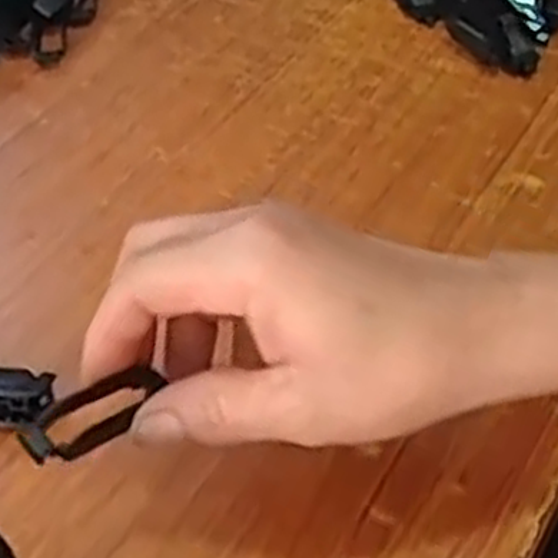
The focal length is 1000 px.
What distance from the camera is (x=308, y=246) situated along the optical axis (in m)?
0.308

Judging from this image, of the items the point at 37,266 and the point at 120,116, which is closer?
the point at 37,266

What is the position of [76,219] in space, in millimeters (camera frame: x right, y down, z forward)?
(-94, -29, 474)

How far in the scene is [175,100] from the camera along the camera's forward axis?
0.524 meters

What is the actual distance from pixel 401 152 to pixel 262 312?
0.203m

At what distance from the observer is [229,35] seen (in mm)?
558

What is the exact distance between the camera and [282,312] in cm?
30.7

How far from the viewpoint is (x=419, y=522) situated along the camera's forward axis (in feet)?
1.195

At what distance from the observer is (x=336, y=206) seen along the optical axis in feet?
1.532

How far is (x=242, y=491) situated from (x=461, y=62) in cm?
26.8

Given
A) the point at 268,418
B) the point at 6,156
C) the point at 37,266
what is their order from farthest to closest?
1. the point at 6,156
2. the point at 37,266
3. the point at 268,418

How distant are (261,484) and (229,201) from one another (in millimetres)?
150

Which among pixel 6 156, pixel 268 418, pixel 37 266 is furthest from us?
pixel 6 156

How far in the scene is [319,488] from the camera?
1.226ft

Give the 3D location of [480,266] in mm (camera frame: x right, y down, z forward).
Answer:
(65, -4, 324)

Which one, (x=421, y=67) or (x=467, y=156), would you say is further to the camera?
(x=421, y=67)

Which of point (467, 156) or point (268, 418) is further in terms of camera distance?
point (467, 156)

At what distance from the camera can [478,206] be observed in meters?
0.458

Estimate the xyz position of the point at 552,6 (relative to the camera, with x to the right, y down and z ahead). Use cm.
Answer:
(15.2, -15.1, 53.3)

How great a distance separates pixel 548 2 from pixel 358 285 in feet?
1.024

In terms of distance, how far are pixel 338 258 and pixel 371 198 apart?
0.168 metres

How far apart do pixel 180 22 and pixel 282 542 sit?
0.321m

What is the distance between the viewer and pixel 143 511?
37.4cm
